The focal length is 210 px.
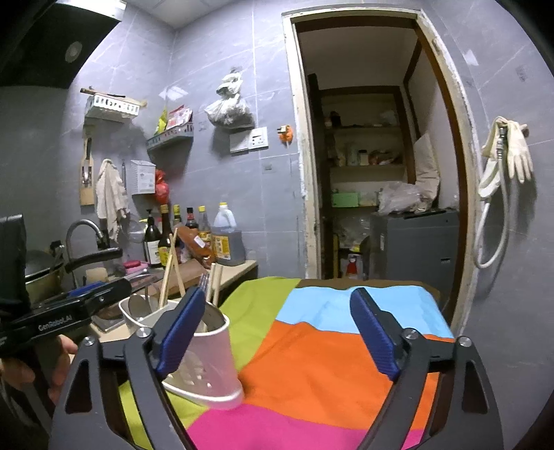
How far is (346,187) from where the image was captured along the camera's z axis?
77.84 inches

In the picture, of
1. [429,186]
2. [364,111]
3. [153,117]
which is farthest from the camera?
[364,111]

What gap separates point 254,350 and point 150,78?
1358 mm

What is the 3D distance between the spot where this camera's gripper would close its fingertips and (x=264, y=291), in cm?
43.2

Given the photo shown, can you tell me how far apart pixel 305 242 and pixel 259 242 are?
0.626 ft

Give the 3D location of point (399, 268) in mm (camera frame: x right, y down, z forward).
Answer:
(695, 208, 1028)

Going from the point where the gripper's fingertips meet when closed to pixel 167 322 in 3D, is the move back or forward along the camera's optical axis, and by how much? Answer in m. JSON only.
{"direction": "back", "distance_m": 0.047}

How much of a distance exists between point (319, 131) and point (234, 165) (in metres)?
0.94

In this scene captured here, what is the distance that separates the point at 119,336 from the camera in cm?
32.3

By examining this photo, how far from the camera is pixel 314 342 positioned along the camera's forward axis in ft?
1.08

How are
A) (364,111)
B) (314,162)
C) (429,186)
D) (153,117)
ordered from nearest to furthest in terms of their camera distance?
(314,162), (153,117), (429,186), (364,111)

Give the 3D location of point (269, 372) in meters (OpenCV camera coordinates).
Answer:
(-0.009, 0.213, 0.270)

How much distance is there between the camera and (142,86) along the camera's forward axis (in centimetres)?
78.5

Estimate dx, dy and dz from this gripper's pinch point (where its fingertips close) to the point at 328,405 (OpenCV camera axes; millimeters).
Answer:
(67, 186, 69)

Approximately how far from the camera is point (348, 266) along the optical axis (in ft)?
5.62

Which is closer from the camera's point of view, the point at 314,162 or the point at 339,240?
the point at 314,162

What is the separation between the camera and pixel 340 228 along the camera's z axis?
1971 millimetres

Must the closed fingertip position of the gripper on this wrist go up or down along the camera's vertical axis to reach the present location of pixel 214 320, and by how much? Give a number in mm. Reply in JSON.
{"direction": "down", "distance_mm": 66}

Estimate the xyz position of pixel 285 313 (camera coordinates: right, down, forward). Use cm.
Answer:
(2.3, 17.2, 41.9)

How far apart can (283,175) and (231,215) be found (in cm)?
25.4

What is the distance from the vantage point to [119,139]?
73.3cm

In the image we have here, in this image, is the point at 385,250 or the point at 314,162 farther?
the point at 385,250

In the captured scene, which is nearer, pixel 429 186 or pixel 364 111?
pixel 429 186

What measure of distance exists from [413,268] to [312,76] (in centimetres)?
161.4

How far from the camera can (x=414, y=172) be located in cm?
160.1

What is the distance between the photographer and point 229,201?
35.49 inches

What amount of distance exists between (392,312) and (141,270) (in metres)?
0.93
